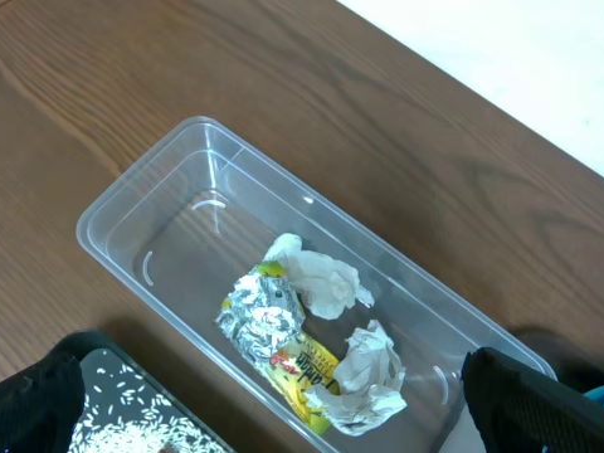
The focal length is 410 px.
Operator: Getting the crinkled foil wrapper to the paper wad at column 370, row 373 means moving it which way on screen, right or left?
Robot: right
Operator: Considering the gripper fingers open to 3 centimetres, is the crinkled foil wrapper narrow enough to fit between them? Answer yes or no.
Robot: no
